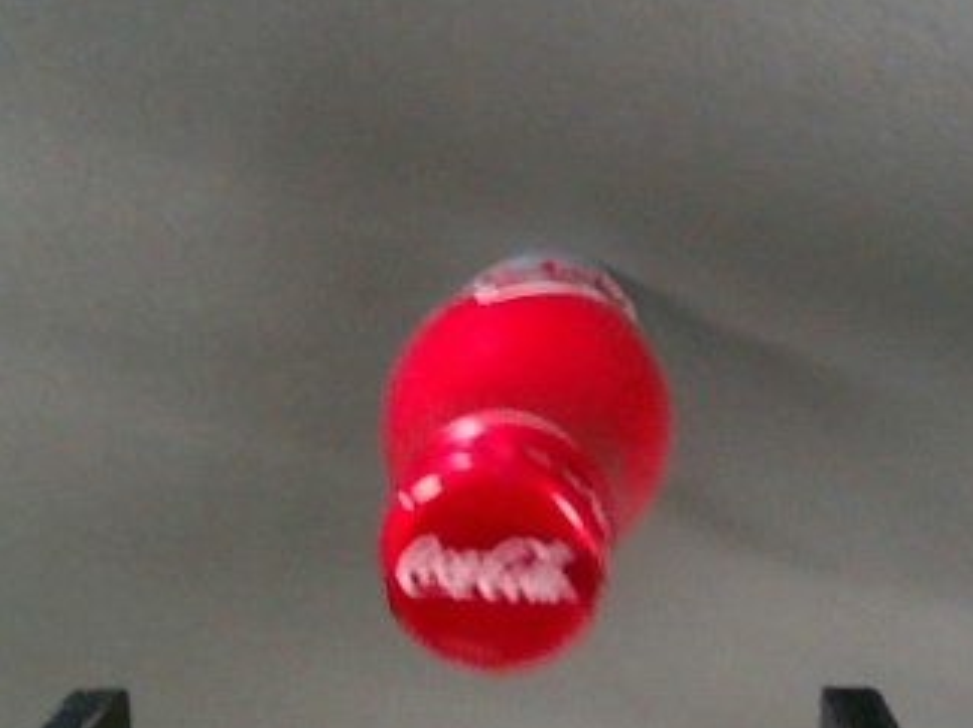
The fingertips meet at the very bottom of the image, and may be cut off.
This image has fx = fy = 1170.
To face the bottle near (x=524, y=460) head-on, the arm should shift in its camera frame up.
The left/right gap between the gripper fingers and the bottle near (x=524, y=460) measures 0.3 in right.
